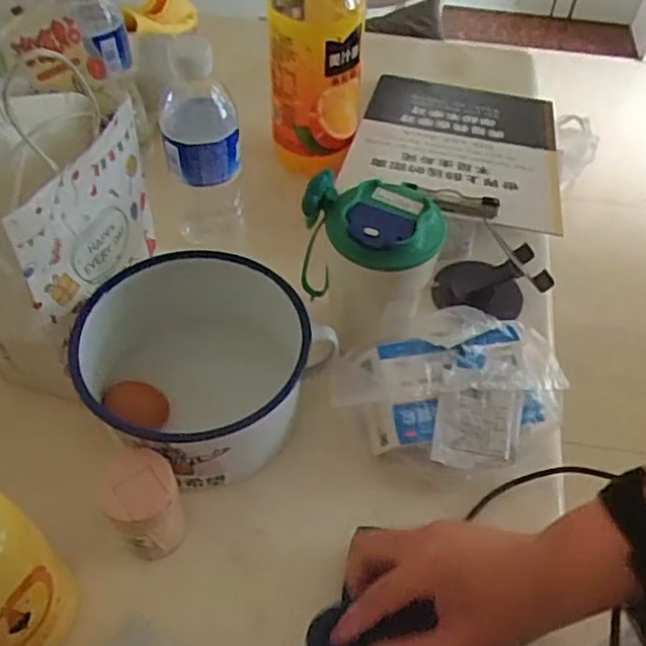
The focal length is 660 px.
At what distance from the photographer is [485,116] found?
0.795 meters

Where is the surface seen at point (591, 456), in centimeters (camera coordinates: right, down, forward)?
(54.6, 27.0, 133.7)

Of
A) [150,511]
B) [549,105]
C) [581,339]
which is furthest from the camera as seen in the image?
[581,339]

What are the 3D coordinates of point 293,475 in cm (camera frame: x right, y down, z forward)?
(-2.4, 12.0, 51.8)

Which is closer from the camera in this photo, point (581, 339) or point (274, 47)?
point (274, 47)

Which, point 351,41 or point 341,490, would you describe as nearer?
point 341,490

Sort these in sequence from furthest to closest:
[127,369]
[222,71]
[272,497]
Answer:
[222,71] → [127,369] → [272,497]

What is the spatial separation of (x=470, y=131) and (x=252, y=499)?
49.4cm

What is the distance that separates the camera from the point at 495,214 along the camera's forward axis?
0.627 meters

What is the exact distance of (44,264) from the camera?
17.54 inches

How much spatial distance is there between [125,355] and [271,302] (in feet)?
0.468

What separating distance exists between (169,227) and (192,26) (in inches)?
15.65

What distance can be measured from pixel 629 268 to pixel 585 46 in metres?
0.826

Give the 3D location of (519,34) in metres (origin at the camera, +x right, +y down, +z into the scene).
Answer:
(0.680, -0.995, 2.274)

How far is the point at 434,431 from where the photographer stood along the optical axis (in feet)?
1.679

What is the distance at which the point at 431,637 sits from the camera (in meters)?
0.372

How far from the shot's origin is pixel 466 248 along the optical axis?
2.197 feet

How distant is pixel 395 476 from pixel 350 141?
0.378 metres

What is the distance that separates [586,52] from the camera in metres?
2.211

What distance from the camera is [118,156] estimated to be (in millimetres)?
492

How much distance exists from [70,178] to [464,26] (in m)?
2.166

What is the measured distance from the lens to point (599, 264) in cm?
192.6

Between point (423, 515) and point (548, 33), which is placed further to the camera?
point (548, 33)
